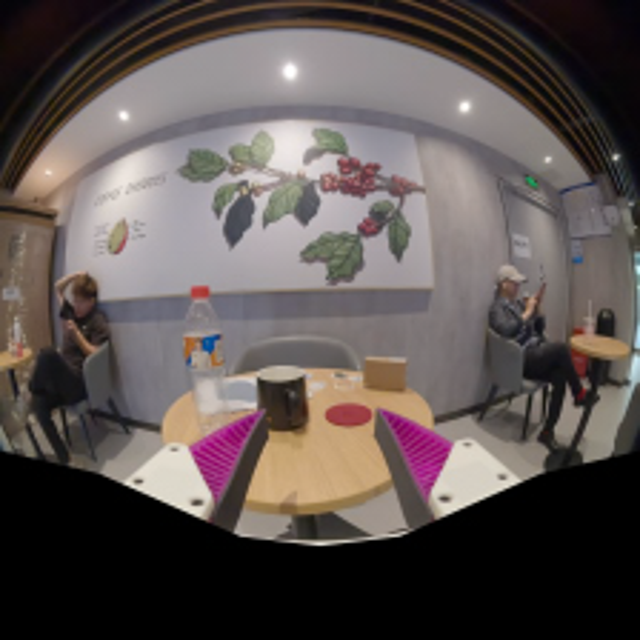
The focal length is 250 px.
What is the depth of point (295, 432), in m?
0.392
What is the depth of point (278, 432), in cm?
39.0
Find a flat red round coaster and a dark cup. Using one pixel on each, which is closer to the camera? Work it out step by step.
Flat red round coaster: pixel (350, 415), depth ≈ 45.0 cm
Dark cup: pixel (284, 404), depth ≈ 39.4 cm
Depths: 39.4 < 45.0
Closer: dark cup
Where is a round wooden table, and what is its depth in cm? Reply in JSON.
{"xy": [315, 472], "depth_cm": 28.4}
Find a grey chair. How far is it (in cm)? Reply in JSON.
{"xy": [298, 358], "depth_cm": 137.3}
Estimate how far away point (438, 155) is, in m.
1.527
